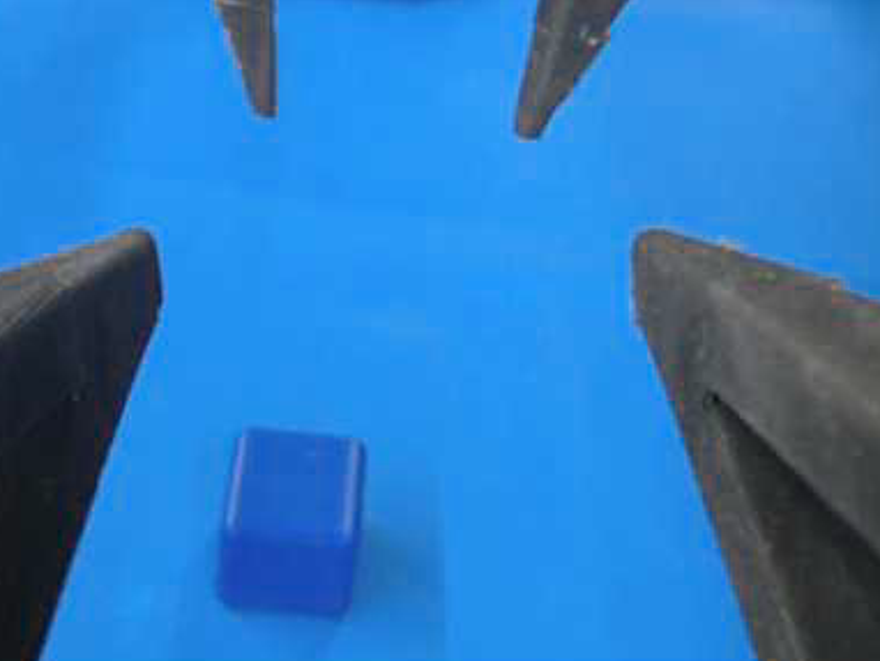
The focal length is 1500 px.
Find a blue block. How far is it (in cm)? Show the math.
Position in the image: (296, 491)
Edge pixels: (283, 612), (301, 433)
Size in the image = √((301 - 283)² + (612 - 433)²) = 180 px
Physical size ≈ 5.2 cm
Depth = focal length · physical size / size in the image = 1500 · 5.2 / 180 = 43.3 cm
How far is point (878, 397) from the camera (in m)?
0.105
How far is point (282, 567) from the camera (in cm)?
42.8
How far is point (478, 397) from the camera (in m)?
0.533
